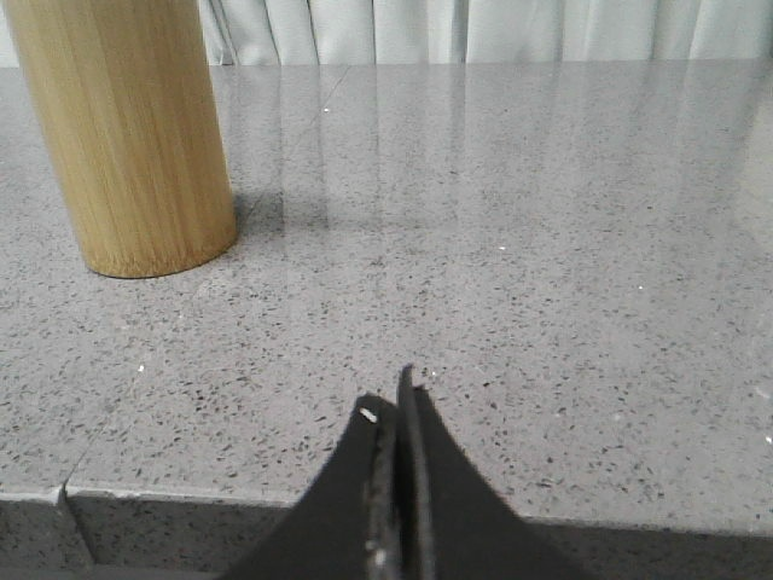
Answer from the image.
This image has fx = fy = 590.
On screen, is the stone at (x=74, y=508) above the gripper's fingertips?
no

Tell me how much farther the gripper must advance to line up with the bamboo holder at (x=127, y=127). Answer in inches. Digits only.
6.6

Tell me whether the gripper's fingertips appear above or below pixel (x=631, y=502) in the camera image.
above

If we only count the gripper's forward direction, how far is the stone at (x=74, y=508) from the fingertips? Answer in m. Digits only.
0.051

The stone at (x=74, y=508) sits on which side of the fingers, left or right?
left

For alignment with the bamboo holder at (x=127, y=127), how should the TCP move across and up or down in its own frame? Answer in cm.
left: 11.5 / up: 4.0

